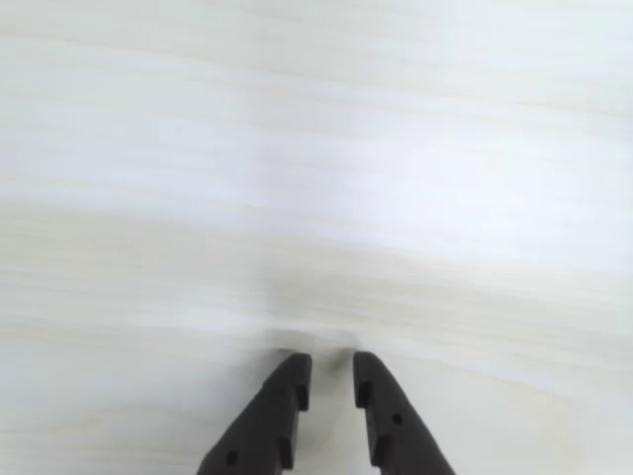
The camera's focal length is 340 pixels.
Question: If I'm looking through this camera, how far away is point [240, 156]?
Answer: 11.7 cm

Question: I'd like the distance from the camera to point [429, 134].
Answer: 11.7 cm

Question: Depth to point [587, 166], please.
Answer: 11.9 cm

